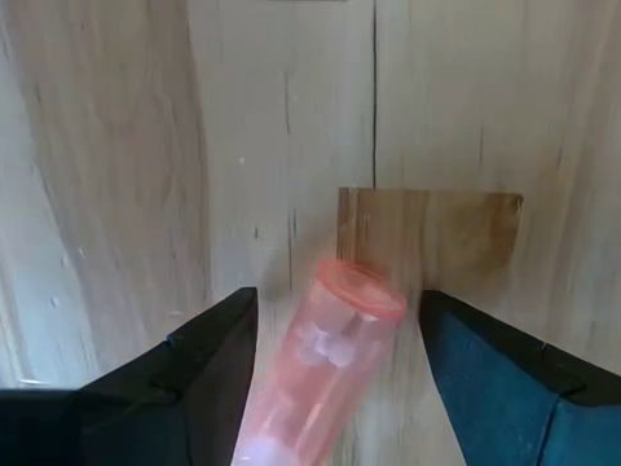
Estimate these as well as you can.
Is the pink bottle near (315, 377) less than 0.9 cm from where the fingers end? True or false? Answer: False.
